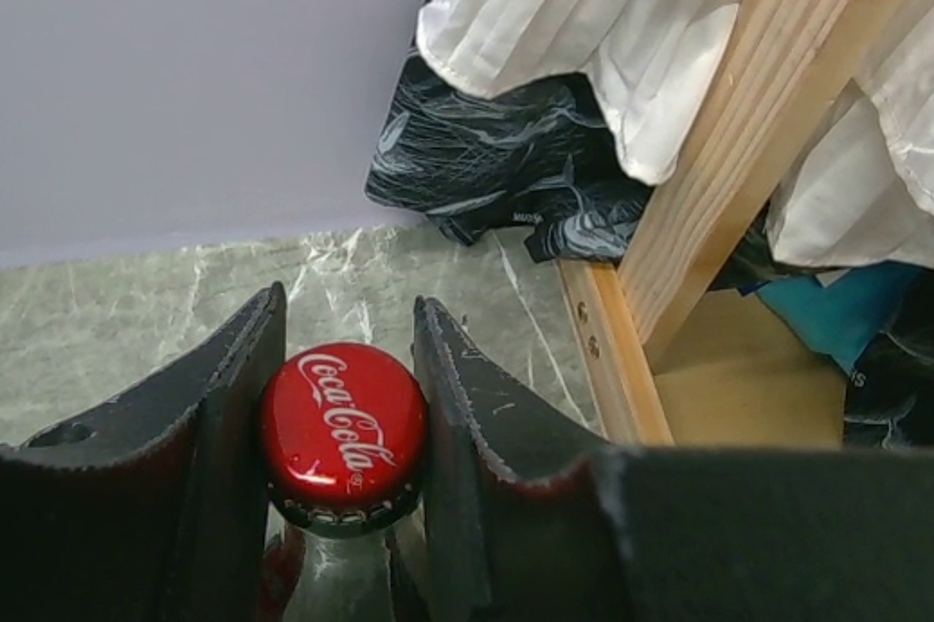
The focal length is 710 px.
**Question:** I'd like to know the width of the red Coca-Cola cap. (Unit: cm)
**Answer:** 2.5 cm

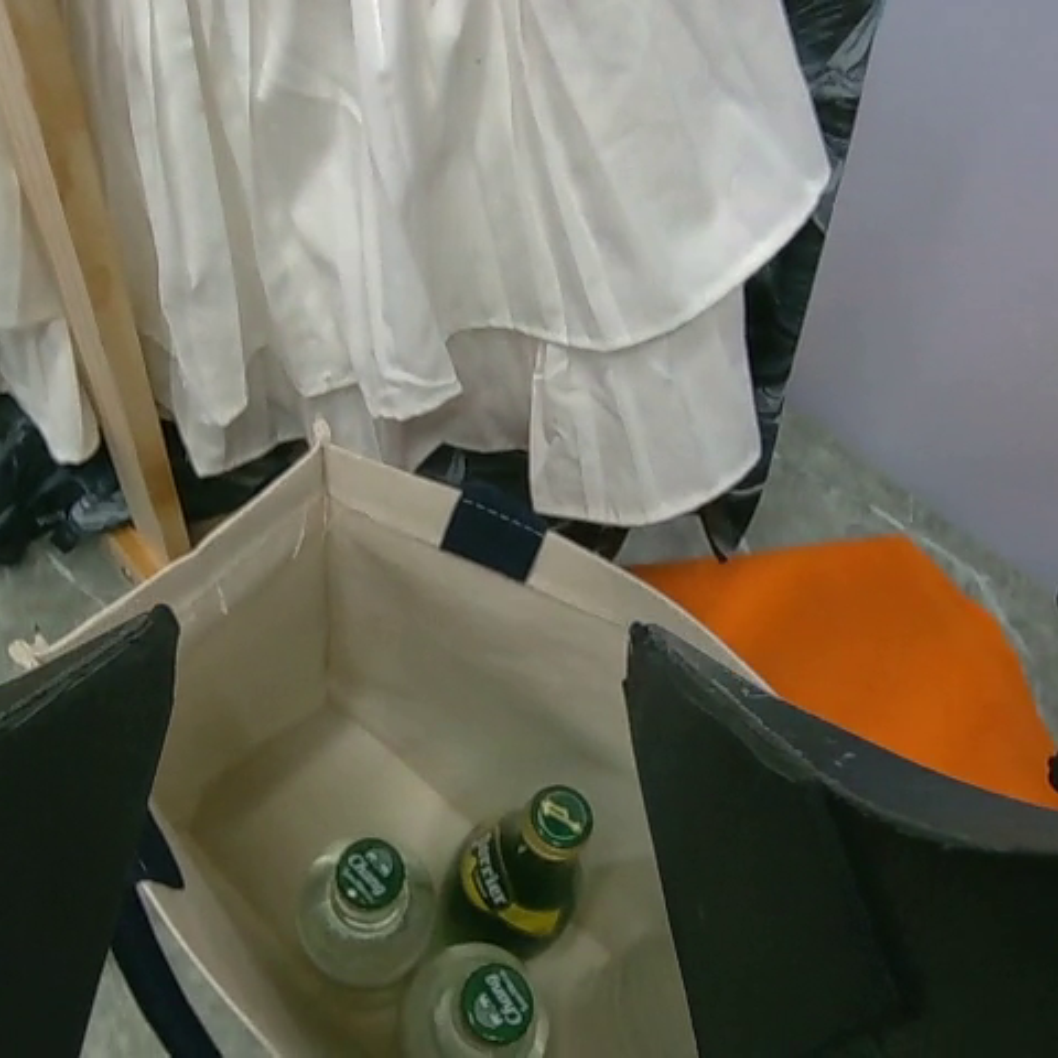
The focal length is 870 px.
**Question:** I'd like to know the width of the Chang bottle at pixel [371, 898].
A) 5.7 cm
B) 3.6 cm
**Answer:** A

